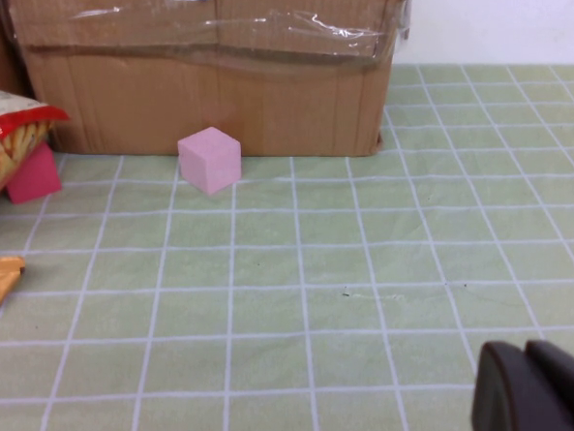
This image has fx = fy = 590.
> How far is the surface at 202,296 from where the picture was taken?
I'd say 39.2 cm.
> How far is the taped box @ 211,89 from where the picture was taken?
I'd say 46.8 cm.
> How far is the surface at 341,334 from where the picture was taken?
I'd say 37.0 cm.
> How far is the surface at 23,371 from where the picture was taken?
I'd say 34.5 cm.
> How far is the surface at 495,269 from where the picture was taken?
I'd say 41.7 cm.
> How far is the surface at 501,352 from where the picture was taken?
I'd say 10.8 cm.
